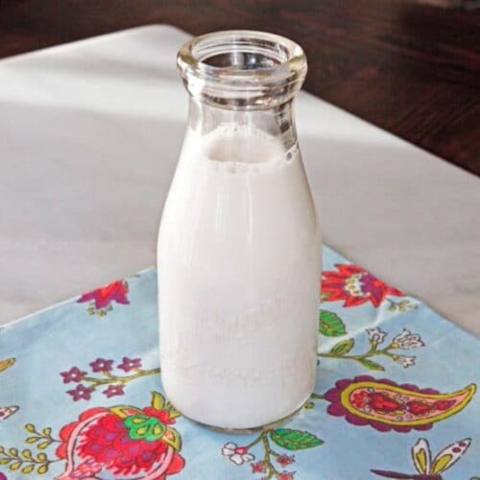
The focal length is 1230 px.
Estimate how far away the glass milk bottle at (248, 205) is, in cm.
44.3
